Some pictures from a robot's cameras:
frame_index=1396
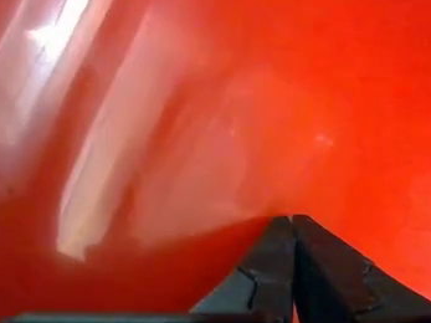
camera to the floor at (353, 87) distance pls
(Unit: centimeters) 11.8
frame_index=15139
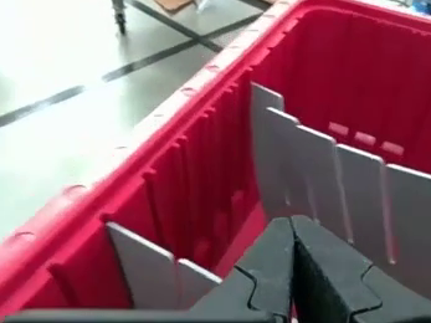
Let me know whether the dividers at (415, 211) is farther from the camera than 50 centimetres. no
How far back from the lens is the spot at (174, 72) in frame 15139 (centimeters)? 207.4
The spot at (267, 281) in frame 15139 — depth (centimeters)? 6.6
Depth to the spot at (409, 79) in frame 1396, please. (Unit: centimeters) 12.6
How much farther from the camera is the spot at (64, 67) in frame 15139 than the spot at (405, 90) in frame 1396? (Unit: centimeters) 196.9
